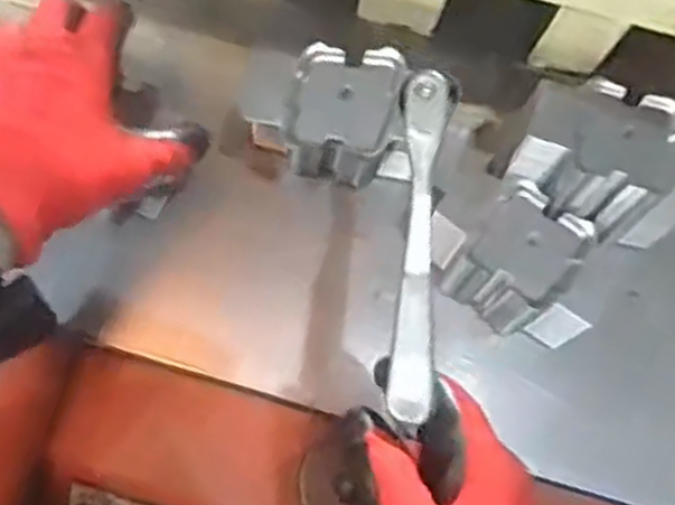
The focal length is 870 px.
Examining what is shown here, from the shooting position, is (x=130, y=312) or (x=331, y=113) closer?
(x=331, y=113)

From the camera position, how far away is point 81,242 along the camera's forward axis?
0.519 meters

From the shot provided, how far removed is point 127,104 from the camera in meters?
0.479

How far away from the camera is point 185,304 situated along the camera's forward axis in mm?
528

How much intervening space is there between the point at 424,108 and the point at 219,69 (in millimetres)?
195

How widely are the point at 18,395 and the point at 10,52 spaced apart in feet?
0.637

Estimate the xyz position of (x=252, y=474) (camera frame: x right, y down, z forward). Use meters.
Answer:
(-0.051, 0.129, 0.502)

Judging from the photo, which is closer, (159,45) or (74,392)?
(74,392)

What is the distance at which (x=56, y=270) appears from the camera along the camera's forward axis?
511 mm

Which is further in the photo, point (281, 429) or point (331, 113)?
point (281, 429)

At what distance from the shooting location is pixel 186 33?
0.564 metres

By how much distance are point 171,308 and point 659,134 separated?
11.46 inches

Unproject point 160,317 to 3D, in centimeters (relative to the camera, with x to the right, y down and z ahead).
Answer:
(-10.9, 4.0, 52.1)

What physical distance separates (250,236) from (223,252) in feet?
0.065

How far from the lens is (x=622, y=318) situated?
55.9 centimetres

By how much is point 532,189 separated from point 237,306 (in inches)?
7.25

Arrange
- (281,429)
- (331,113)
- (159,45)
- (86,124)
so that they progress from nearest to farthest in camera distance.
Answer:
(86,124) → (331,113) → (281,429) → (159,45)

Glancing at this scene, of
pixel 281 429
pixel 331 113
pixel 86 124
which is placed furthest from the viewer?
pixel 281 429

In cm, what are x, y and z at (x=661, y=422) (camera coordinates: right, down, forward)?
(18.8, 10.1, 53.9)

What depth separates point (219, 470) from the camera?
50.4 centimetres

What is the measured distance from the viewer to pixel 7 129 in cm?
37.9

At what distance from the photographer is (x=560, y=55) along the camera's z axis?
0.540m

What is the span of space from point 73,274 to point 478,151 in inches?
10.59
